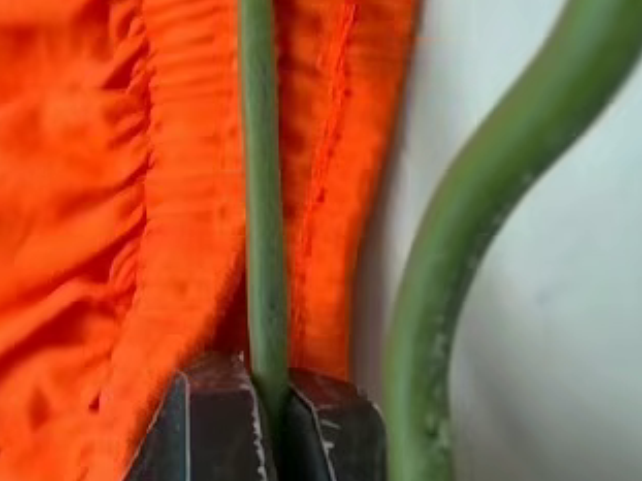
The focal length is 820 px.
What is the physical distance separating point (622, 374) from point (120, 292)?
0.224ft

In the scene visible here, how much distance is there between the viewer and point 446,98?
10.4 centimetres

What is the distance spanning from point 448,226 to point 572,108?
0.036 feet

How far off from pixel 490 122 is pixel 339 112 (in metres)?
0.047

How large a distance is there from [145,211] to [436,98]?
42mm

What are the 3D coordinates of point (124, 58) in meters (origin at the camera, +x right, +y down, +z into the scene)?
(-0.028, -0.026, 0.116)

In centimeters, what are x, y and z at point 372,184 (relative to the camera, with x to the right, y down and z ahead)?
(0.6, -0.7, 10.6)

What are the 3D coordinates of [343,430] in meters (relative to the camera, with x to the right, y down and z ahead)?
(0.002, 0.016, 0.070)

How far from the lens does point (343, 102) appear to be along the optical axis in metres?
0.105

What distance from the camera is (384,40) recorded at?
10.5cm

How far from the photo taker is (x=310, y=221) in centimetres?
10.4

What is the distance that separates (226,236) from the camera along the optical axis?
4.15 inches

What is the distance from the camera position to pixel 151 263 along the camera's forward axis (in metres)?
0.111

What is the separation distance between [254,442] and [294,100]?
50mm

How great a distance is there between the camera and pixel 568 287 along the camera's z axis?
0.331ft

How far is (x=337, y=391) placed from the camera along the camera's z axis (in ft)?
0.256

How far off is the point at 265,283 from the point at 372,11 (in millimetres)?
39

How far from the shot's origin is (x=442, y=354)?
5.9 cm
